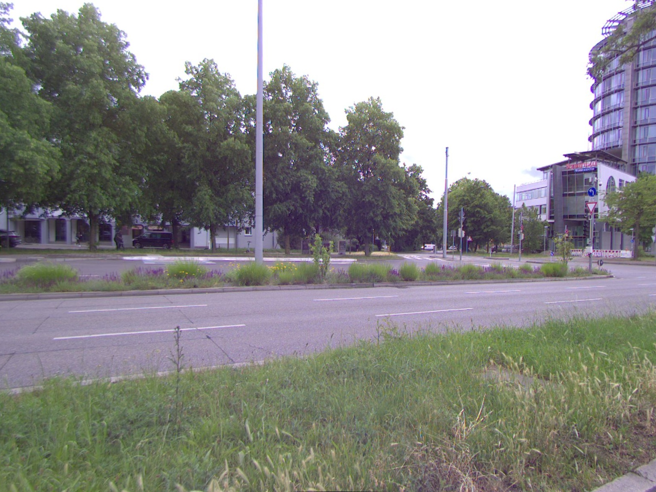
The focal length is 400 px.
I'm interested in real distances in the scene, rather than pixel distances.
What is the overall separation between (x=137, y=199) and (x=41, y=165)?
30.8ft

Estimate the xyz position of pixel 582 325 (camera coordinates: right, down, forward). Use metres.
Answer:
(3.76, 1.13, 5.85)

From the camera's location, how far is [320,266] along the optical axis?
1637 centimetres

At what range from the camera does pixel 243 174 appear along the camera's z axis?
32.3 meters

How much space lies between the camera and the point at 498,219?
64.2 meters

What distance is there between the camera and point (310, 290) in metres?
13.3

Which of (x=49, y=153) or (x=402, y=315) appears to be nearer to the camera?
(x=402, y=315)

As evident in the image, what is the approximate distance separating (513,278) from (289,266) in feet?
39.2

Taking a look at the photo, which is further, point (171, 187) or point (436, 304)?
point (171, 187)

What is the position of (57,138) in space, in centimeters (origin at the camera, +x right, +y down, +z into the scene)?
(-1631, -621, 2492)

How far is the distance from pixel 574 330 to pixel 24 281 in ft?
43.4

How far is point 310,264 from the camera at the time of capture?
15796 mm

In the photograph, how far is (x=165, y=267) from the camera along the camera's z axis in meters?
14.0

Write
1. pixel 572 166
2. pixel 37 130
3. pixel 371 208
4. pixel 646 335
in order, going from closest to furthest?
pixel 646 335, pixel 37 130, pixel 371 208, pixel 572 166

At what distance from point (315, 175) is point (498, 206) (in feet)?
130

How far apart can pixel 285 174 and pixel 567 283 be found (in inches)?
878

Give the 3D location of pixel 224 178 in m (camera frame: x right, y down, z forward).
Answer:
(-8.67, -5.40, 34.24)

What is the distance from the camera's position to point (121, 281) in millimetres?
12679

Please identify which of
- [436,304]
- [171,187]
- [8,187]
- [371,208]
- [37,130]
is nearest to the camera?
[436,304]

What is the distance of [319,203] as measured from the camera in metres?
35.2

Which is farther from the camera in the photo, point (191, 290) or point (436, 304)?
point (191, 290)

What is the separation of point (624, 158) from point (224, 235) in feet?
254

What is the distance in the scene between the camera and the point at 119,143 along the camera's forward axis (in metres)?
27.7
